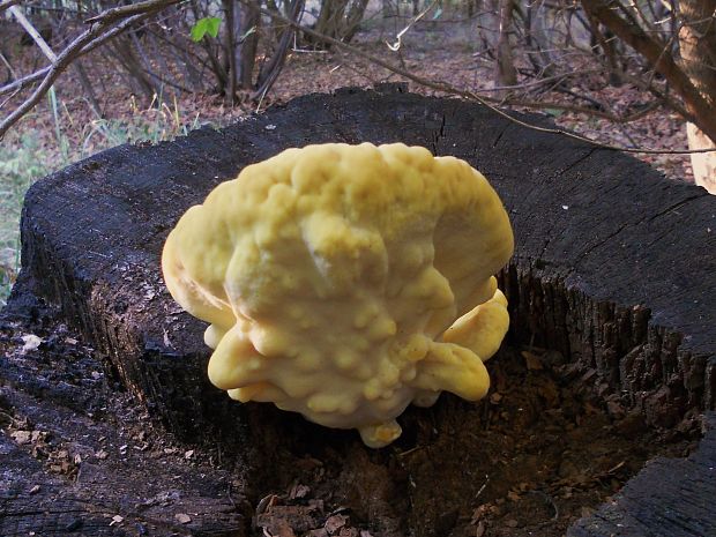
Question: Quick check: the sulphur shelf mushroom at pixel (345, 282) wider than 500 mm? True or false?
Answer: False

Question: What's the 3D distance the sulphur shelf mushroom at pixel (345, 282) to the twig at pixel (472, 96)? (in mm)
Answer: About 339 mm apart.

